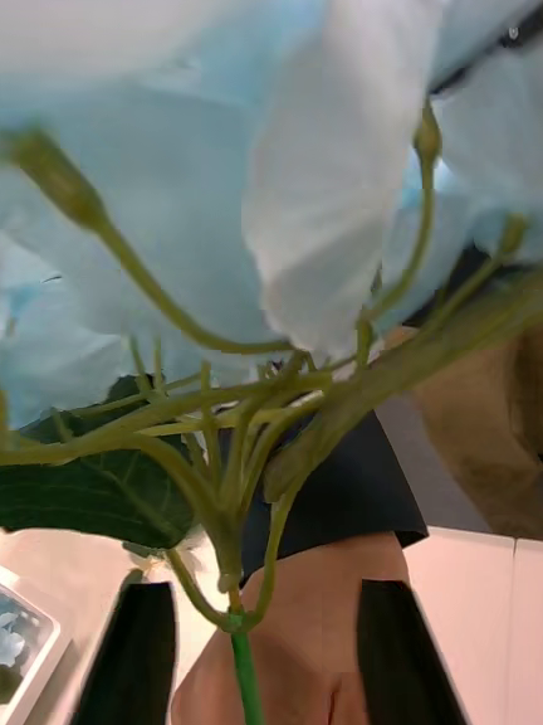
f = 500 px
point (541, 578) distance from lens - 16.6 in
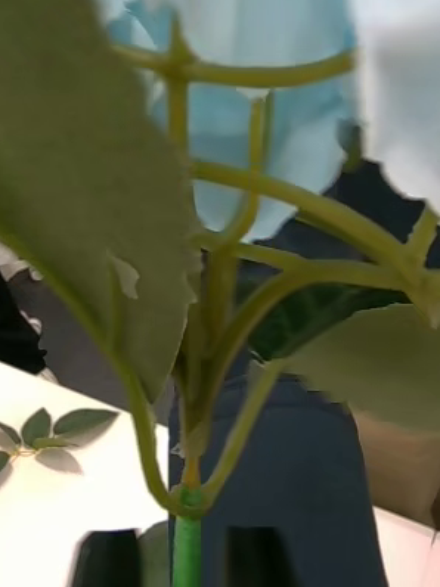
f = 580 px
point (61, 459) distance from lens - 23.7 in
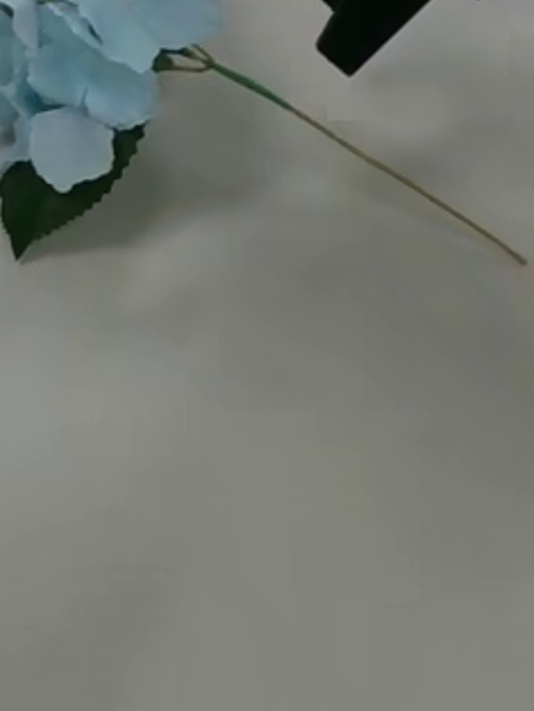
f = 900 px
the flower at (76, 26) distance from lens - 14.0 in
